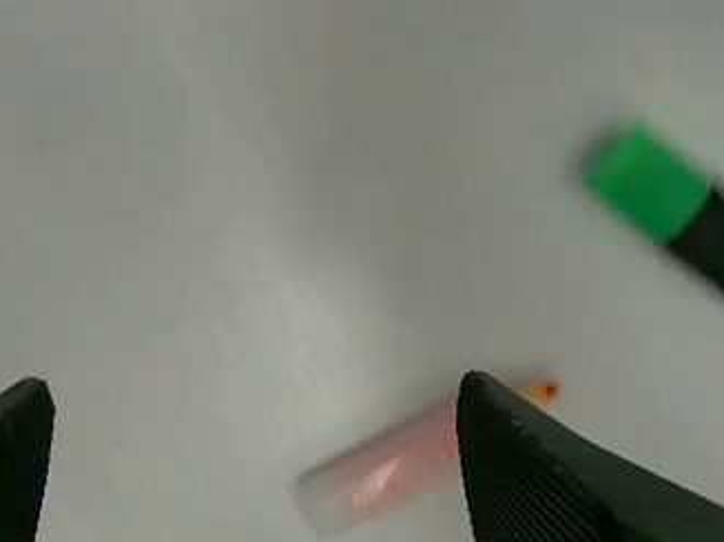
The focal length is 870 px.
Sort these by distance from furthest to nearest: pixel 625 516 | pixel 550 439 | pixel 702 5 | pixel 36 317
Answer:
1. pixel 36 317
2. pixel 702 5
3. pixel 550 439
4. pixel 625 516

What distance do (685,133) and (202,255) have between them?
0.586 ft

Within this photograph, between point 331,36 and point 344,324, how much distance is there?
10.6 cm

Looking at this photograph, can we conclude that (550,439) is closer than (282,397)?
Yes

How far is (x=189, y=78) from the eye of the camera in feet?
1.050

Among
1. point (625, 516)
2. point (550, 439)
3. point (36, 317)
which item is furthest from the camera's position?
point (36, 317)

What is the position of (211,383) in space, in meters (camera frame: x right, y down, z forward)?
(-0.059, 0.044, 0.335)

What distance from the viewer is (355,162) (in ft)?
1.059

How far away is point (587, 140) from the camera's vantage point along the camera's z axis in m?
0.320

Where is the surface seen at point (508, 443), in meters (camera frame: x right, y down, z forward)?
(0.020, 0.024, 0.125)

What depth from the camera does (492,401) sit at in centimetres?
14.0

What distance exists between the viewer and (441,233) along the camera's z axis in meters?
0.325

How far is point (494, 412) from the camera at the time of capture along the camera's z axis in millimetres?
135

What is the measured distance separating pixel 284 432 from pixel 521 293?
104 mm

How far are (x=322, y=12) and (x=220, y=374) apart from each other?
142mm

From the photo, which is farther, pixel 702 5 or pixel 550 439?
pixel 702 5

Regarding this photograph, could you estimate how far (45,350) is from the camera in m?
0.335

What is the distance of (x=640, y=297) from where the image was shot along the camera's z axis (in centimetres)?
32.7

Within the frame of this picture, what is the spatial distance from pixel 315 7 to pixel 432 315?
0.121 m

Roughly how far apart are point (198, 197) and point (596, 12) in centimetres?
15.7

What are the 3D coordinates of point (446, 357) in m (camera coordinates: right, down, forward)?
(0.031, 0.032, 0.331)

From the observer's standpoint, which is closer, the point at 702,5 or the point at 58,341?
the point at 702,5

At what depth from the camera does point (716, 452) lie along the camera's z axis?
1.094ft
